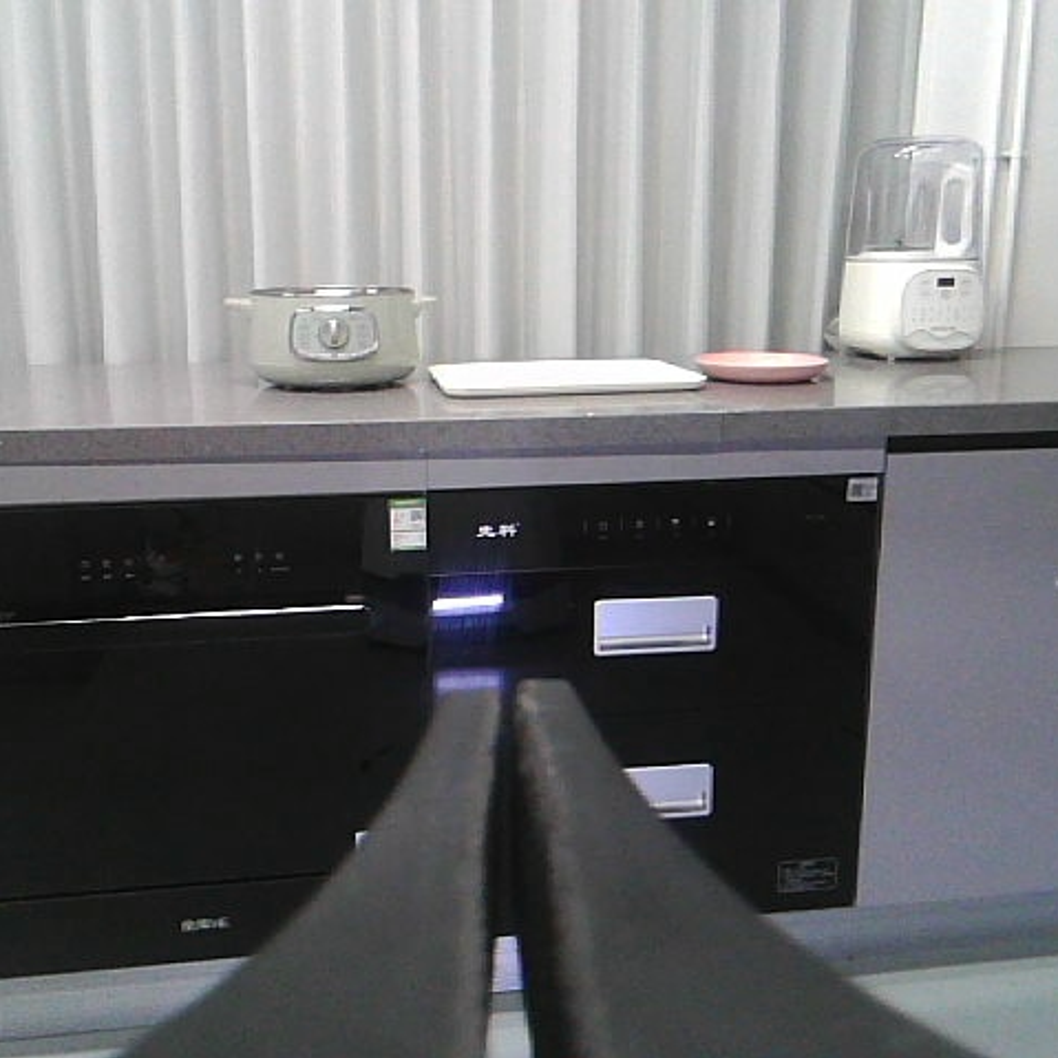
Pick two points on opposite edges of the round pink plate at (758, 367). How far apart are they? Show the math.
Real span ≈ 17.8 cm
Edge pixels: (699, 367), (824, 367)
Span in pixels = 824 − 699 = 125 px
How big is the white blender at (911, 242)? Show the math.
Real span ≈ 36.0 cm
Edge pixels: (911, 140), (911, 356)
Span in pixels = 356 − 140 = 216 px
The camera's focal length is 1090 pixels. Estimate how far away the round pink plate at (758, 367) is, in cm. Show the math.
Depth = focal length × real span / span in pixels = 1090 × 17.8 / 125 = 155.2 cm
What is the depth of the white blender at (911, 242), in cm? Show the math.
Depth = focal length × real span / span in pixels = 1090 × 36.0 / 216 = 181.7 cm
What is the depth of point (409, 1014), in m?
0.06
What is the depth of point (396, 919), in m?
0.07
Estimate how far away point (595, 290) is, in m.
1.96
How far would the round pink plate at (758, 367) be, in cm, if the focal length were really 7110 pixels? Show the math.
Depth = focal length × real span / span in pixels = 7110 × 17.8 / 125 = 1012.5 cm
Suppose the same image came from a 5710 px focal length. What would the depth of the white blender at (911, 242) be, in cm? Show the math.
Depth = focal length × real span / span in pixels = 5710 × 36.0 / 216 = 951.7 cm
